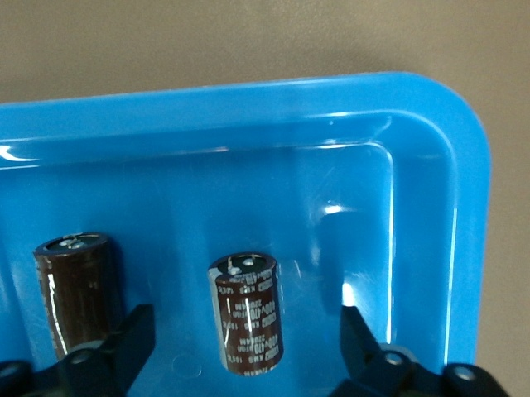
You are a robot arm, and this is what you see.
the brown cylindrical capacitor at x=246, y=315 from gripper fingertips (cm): 3.7
